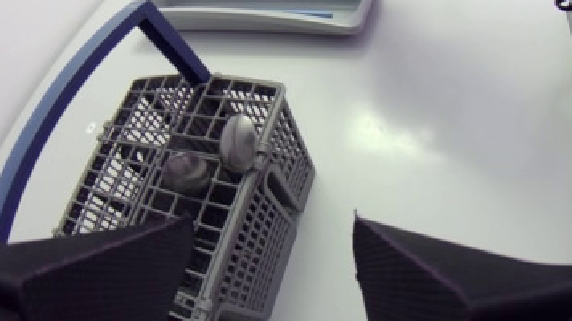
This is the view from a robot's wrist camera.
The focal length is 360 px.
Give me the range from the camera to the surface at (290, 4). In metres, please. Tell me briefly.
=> Around 0.475 m.
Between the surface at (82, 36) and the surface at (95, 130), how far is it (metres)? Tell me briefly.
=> My estimate is 0.311 m.
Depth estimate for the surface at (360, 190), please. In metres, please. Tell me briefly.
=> 0.323 m.
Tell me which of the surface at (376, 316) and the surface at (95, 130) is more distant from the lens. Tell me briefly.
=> The surface at (95, 130) is further.
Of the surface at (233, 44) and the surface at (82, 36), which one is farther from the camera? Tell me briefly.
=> Probably the surface at (82, 36).
